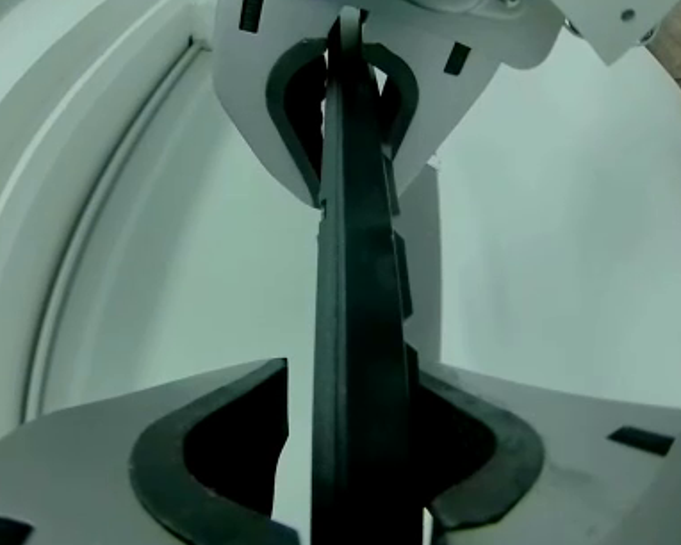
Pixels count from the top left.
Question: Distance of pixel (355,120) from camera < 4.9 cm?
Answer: No.

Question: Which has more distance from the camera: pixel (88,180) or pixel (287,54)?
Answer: Pixel (88,180).

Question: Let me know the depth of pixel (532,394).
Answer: 7.0 cm.

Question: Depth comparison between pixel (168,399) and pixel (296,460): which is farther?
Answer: Pixel (296,460).

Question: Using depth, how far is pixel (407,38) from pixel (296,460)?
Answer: 86.4 cm.

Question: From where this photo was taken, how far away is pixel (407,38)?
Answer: 6.7 cm.

